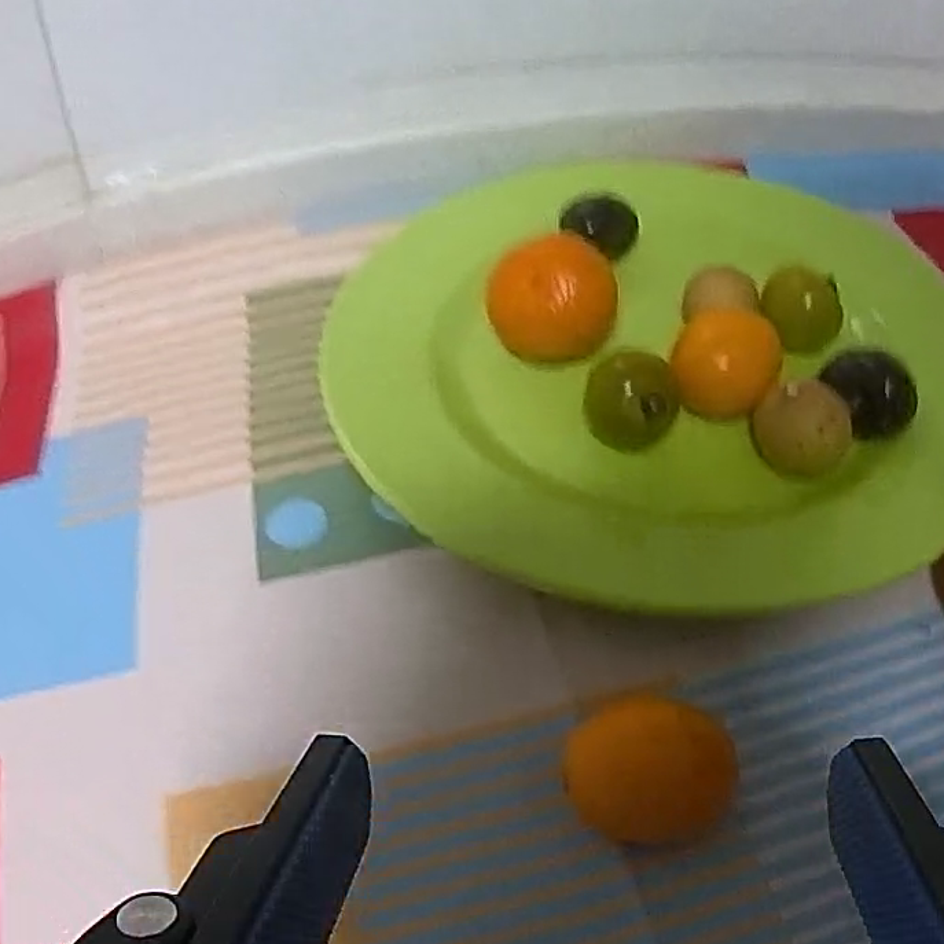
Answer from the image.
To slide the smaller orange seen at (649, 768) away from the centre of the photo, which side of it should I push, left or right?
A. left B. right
A. left
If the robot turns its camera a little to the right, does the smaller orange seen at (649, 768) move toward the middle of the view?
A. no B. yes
B. yes
